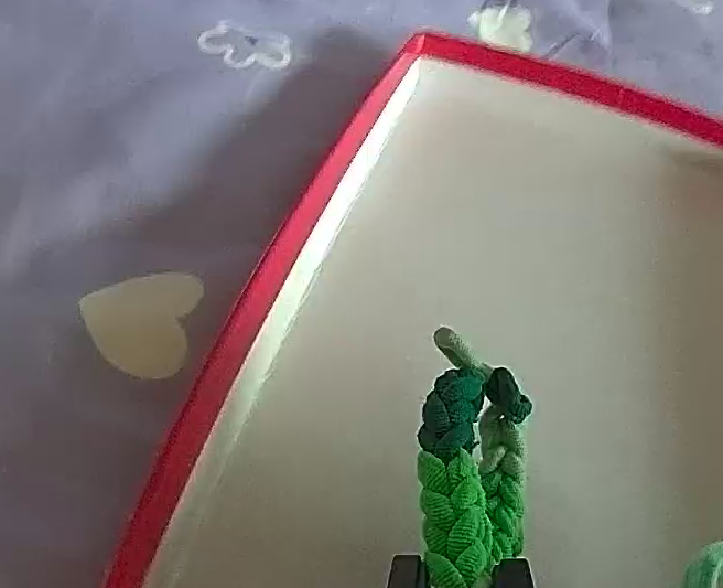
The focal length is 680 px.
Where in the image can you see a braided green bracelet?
[462,498]

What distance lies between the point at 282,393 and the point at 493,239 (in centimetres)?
9.9

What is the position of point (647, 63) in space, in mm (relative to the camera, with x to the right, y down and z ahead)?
(153, -134, 343)

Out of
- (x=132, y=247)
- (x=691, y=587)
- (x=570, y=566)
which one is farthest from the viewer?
(x=132, y=247)

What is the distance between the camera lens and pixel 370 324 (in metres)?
0.208

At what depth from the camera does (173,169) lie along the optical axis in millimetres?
234

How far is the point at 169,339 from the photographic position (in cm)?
18.9

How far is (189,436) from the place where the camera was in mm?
152

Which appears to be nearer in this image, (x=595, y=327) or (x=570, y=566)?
(x=570, y=566)

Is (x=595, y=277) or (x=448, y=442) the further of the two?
(x=595, y=277)

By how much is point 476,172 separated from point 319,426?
0.432ft

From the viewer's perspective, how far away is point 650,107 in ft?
0.945

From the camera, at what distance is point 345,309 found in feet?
0.692

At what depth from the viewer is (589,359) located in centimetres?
20.7

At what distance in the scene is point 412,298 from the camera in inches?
8.56

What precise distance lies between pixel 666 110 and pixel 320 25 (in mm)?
167

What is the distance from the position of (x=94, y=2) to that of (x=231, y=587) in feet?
0.921

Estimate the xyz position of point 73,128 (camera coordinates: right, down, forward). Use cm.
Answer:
(-11.1, -6.6, 24.1)

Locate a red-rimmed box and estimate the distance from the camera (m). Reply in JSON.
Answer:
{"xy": [312, 244], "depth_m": 0.217}
